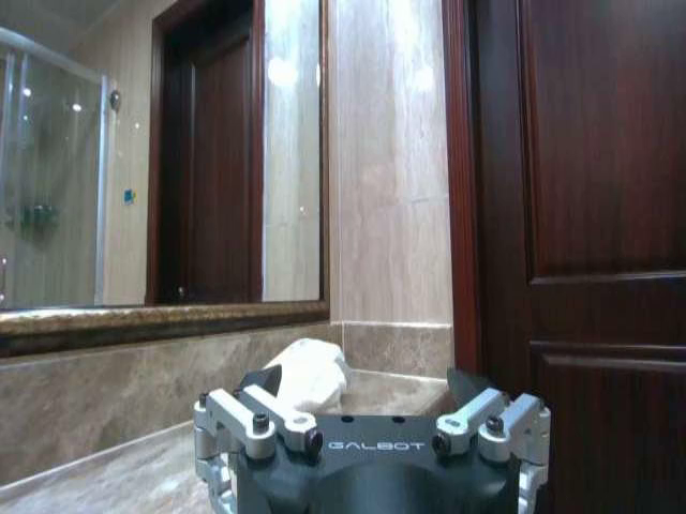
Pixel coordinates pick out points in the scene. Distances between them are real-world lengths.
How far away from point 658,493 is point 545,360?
0.325 meters

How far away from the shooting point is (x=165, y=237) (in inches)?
69.35

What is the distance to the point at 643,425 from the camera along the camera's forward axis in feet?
2.867

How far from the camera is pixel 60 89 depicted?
78.83 inches

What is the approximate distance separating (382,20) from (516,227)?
69.5 cm

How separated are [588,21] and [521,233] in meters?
0.478

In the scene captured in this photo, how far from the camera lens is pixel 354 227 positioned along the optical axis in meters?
1.216

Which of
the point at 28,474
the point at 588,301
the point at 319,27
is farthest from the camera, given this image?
the point at 319,27

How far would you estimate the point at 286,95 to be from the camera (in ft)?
4.609

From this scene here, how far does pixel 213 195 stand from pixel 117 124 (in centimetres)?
82.7

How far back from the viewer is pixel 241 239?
1565 mm

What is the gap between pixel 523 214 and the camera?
1.036 m

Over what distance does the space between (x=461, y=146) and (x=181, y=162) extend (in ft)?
4.836

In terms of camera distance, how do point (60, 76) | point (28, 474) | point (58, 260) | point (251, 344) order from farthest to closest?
point (58, 260), point (60, 76), point (251, 344), point (28, 474)

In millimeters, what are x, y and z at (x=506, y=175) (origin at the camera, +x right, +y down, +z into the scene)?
(490, -200, 1066)

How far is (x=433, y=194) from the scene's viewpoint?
1.083m

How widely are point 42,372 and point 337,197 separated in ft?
2.955

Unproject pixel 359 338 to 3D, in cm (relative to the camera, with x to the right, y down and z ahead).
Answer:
(4.2, 19.1, 115.7)

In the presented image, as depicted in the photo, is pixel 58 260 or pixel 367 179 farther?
pixel 58 260

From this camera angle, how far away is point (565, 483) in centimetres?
95.3

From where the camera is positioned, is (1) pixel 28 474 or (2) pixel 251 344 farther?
(2) pixel 251 344

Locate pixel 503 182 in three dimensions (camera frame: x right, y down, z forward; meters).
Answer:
(0.482, -0.183, 1.071)

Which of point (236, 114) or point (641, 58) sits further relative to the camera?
point (236, 114)
